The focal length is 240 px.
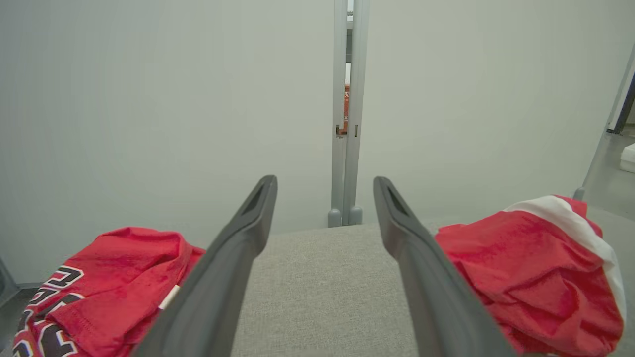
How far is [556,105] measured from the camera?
2.477 ft

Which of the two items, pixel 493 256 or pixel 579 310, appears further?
pixel 493 256

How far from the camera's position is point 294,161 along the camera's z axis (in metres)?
0.667

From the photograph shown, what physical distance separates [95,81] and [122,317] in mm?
547

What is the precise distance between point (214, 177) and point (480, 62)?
0.801m

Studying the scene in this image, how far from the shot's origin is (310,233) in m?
0.435

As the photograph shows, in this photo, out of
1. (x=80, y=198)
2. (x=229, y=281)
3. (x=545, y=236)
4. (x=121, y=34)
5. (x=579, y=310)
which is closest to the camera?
(x=229, y=281)

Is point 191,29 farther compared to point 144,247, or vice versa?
point 191,29

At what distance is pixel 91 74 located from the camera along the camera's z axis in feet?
1.683

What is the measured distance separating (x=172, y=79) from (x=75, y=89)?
21.3 centimetres

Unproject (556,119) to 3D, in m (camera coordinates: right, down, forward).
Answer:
(0.803, -0.173, 0.774)

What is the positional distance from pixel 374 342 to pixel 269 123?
0.514m

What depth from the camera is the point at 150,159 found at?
1.961 ft

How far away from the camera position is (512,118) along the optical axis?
0.742 m

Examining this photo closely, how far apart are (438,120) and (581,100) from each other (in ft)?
1.799

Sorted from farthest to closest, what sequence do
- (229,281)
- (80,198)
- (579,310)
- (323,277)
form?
(80,198) → (323,277) → (579,310) → (229,281)

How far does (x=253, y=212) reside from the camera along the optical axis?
0.272ft

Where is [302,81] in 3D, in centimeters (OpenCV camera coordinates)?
(-3.5, -22.5, 60.0)

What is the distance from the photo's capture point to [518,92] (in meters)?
0.716

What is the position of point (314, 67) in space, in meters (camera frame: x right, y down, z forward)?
(-0.005, -0.255, 0.594)

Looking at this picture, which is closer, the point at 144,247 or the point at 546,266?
the point at 546,266

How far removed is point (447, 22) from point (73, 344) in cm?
87.5

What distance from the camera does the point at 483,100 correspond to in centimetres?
70.3
